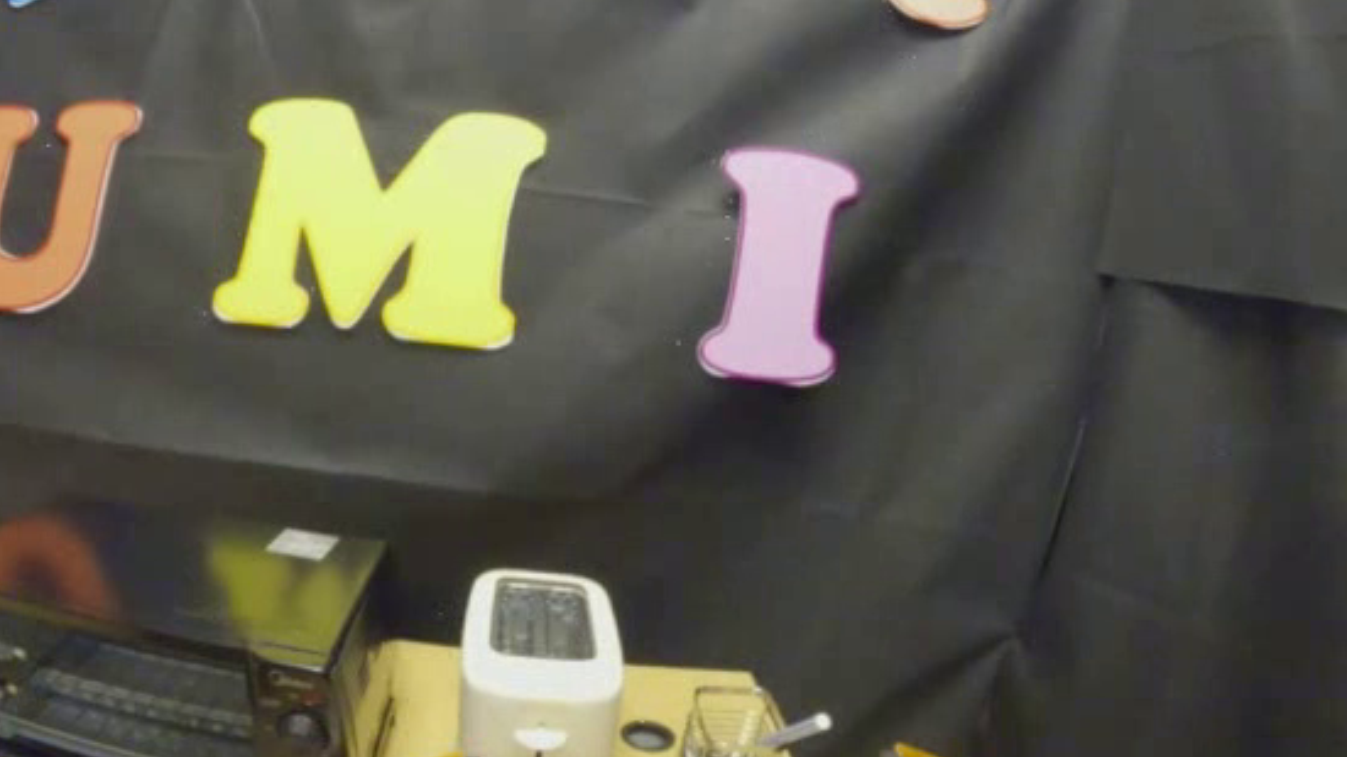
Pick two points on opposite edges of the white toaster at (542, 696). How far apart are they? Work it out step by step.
Actual size: about 10.9 cm
Edge pixels: (461, 696), (620, 696)
Size in the image = 620 - 461 = 159 px
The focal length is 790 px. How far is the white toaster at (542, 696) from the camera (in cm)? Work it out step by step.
Depth = focal length * actual size / size in the image = 790 * 10.9 / 159 = 54.2 cm
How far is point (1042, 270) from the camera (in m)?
0.887
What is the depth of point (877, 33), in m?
0.816
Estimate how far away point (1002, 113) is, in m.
0.851
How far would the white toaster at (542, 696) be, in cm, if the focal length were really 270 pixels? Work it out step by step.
Depth = focal length * actual size / size in the image = 270 * 10.9 / 159 = 18.5 cm
